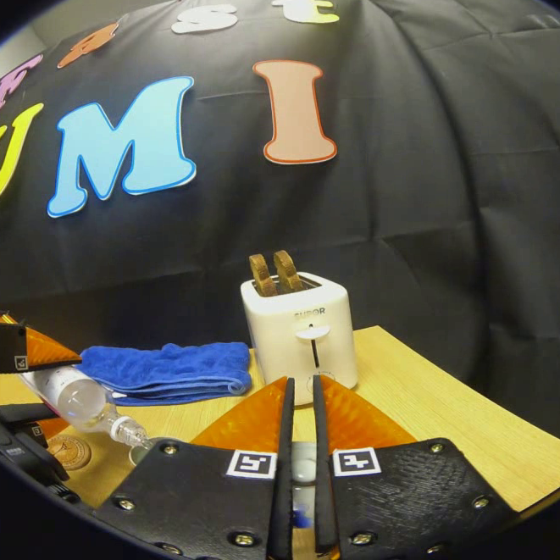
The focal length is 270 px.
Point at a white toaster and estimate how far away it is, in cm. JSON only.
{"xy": [296, 321], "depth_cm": 28.2}
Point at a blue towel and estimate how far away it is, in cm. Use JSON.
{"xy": [176, 374], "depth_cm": 35.0}
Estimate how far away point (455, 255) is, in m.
0.475
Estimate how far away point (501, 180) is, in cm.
36.8
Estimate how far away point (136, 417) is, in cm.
26.1
